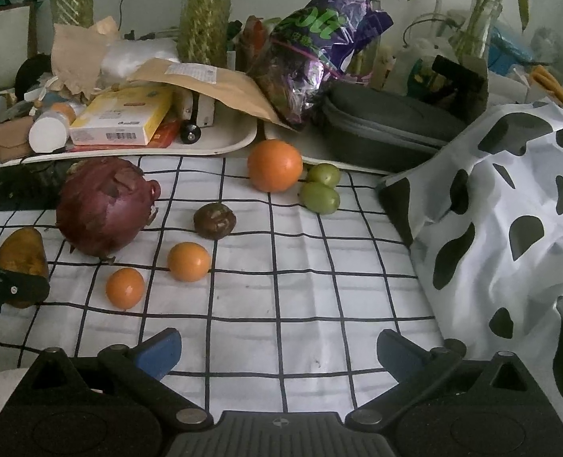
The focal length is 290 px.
Prompt: If I drew a straight line from the dark wrinkled fruit at x=215, y=220 to point x=445, y=75, how long would it be, in centimeters?
Response: Around 40.7cm, point to point.

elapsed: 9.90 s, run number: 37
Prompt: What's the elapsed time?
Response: The elapsed time is 9.90 s.

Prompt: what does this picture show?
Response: A gripper's view of fruit-like round items on a white grid-patterned surface, with bags, boxes and other clutter behind.

Prompt: I want to know how far the dark wrinkled fruit at x=215, y=220 is from the camera. In centimeters, please.
Response: Close to 23.3cm.

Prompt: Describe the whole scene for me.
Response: A white surface with a dark grid pattern has several round orange items, two green ones, a dark brown one and a big purple-red one spread over it. Behind them is clutter, including a yellow box, a brown paper package, a shiny purple bag and a dark case. White fabric with black patches is on the right, and dark gripper parts with blue-grey tips show at the bottom.

Prompt: what is distance of the dark case at x=384, y=125 to the camera
In centimeters, please.
Response: It's roughly 28.2cm from the lens.

